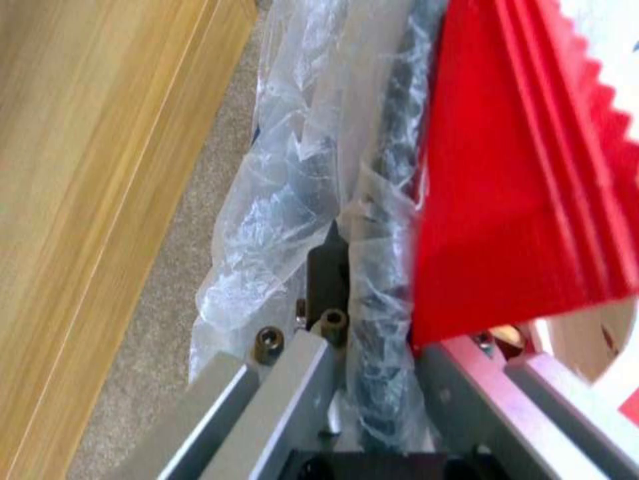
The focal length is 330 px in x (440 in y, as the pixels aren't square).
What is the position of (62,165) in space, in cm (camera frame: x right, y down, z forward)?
(-26.1, -5.8, 32.8)

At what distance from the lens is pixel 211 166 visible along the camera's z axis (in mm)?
420

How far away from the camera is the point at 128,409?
16.10 inches

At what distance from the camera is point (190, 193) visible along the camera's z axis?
0.419 meters

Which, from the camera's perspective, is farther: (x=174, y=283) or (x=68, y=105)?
(x=174, y=283)

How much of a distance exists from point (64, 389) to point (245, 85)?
33.5 cm

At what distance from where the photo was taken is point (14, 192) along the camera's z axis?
0.330 m

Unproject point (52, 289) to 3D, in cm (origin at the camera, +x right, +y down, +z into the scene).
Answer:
(-26.6, 3.6, 32.2)

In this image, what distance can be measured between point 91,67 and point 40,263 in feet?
0.519

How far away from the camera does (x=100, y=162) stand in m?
0.327

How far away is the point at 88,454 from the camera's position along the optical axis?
40.8 centimetres

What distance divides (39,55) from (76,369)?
25.3 centimetres

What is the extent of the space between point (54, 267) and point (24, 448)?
0.454ft

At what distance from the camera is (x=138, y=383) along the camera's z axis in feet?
1.346

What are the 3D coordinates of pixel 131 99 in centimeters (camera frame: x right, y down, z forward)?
(-19.0, -10.9, 32.9)

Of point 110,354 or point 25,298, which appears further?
point 110,354

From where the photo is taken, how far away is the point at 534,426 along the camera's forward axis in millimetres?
66

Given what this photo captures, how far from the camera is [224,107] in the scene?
421 mm

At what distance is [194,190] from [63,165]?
13.6cm

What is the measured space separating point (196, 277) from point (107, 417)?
0.573ft

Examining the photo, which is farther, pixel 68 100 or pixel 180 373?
pixel 180 373
